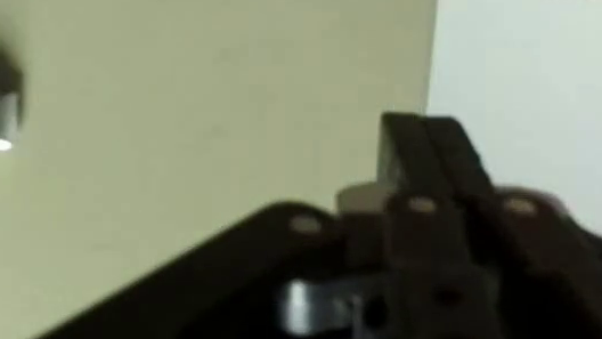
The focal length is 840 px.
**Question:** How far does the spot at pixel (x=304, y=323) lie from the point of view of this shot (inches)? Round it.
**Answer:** 5 inches.

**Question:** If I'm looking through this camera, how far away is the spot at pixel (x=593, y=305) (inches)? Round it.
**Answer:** 4 inches.

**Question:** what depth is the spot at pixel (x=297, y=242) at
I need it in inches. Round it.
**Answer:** 5 inches.

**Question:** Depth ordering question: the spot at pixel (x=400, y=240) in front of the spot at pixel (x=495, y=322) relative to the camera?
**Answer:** No.

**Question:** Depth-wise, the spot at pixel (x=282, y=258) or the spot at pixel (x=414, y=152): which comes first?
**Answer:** The spot at pixel (x=282, y=258).

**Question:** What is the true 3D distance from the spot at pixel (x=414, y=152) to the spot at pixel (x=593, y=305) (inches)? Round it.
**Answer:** 2 inches.

